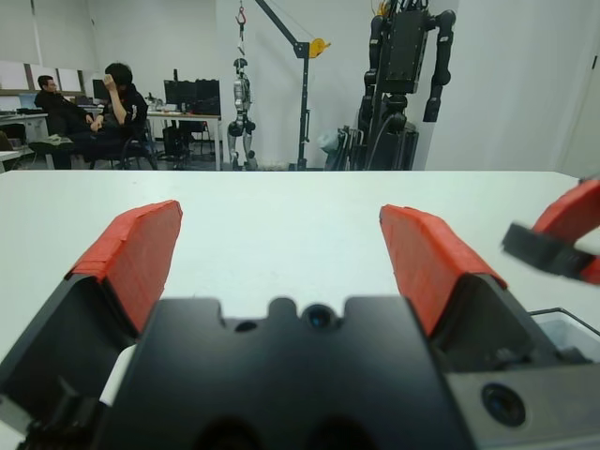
In camera coordinates, the spot at <290, 153> has a depth of 321 centimeters.
From where the picture was taken, the spot at <223, 67> is about 295 centimeters away.
Looking through the camera, the spot at <152, 67> is about 359 centimeters away.
The photo places the spot at <487, 281> at a depth of 7 centimeters.
The distance from the camera to the spot at <372, 94> is 178 centimeters.
In this image, the depth of the spot at <182, 135> is roughly 380 centimeters.
The estimated depth of the spot at <64, 62> from the camera is 326 centimeters.
